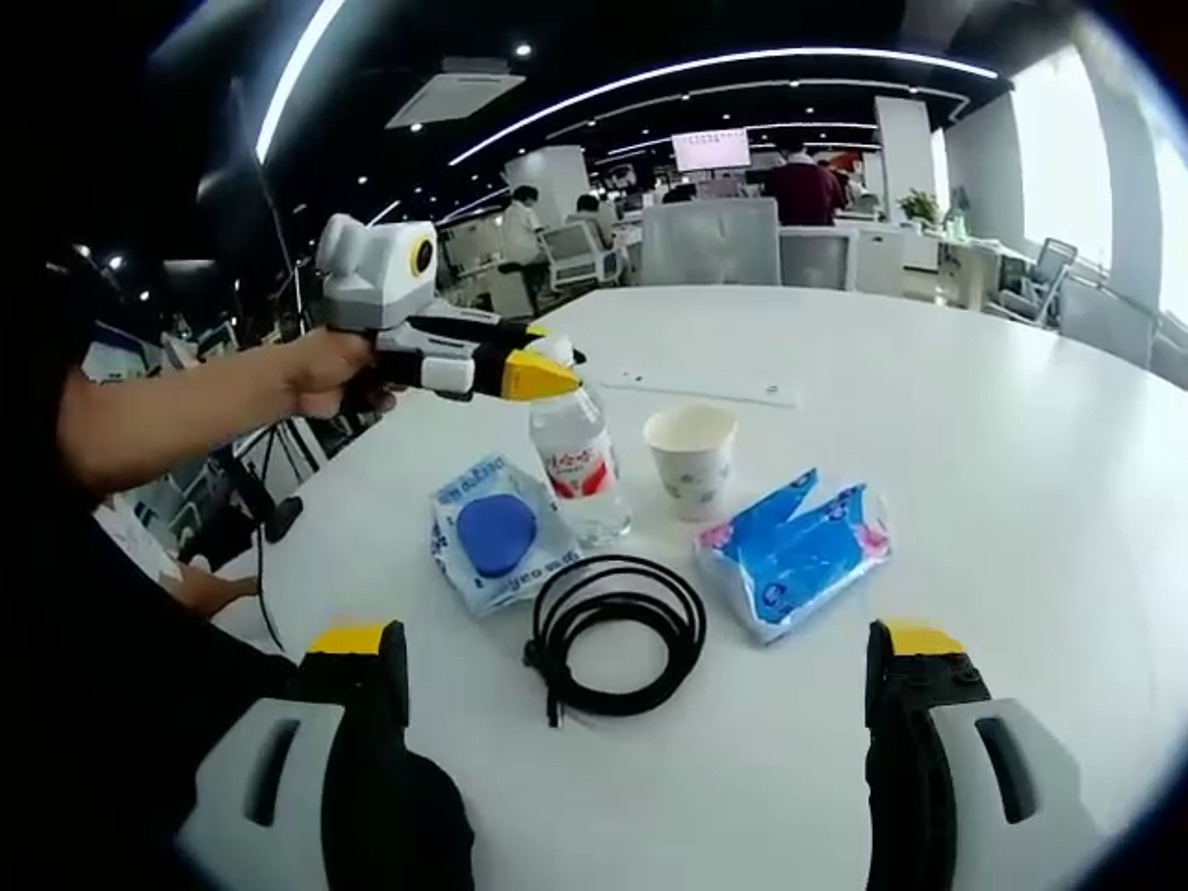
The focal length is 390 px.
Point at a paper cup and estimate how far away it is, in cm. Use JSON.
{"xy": [691, 437], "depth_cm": 32.4}
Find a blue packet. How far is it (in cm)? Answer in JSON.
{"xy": [776, 561], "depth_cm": 25.5}
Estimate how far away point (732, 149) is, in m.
2.320
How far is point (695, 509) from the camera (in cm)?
33.5
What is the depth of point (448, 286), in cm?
515.2
